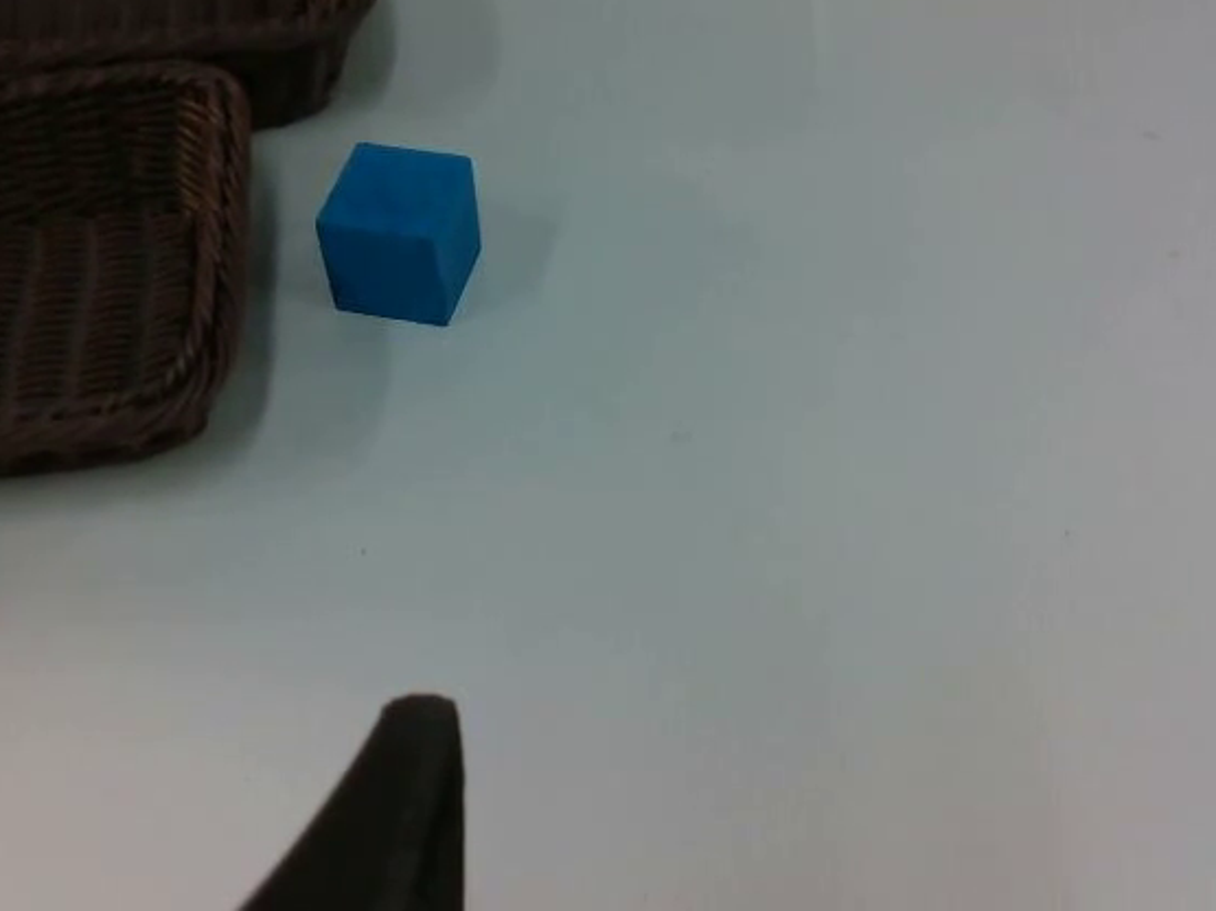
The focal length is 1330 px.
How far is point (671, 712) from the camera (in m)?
0.422
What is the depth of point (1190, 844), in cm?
38.4
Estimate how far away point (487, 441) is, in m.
0.498
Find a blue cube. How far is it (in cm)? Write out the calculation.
Location: (399, 233)
Edge pixels: (388, 319), (409, 150)
Apparent size = sqrt((409 - 388)^2 + (319 - 150)^2) = 170 px
Real size ≈ 6.8 cm
Distance = focal length * real size / apparent size = 1330 * 6.8 / 170 = 53.2 cm
